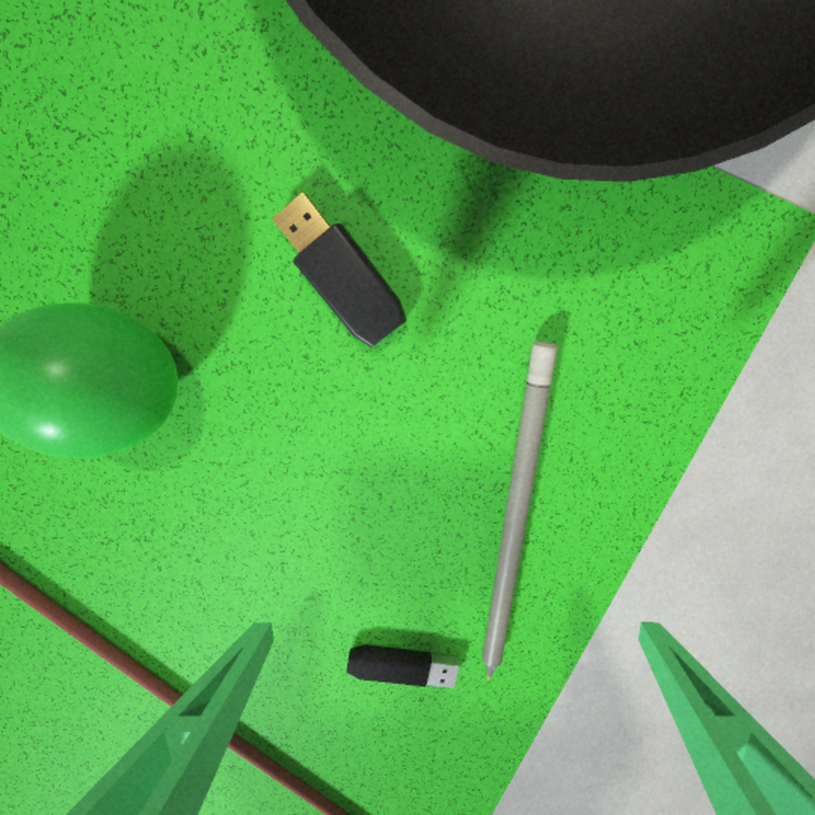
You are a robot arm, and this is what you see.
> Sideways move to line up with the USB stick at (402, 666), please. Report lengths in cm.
left: 2.1 cm
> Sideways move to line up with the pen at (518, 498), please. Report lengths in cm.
right: 2.2 cm
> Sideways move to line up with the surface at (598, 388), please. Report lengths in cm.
right: 4.9 cm
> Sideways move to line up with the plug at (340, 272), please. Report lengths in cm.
left: 3.4 cm
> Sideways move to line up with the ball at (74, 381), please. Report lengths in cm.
left: 9.1 cm
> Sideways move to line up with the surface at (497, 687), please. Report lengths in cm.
right: 1.8 cm
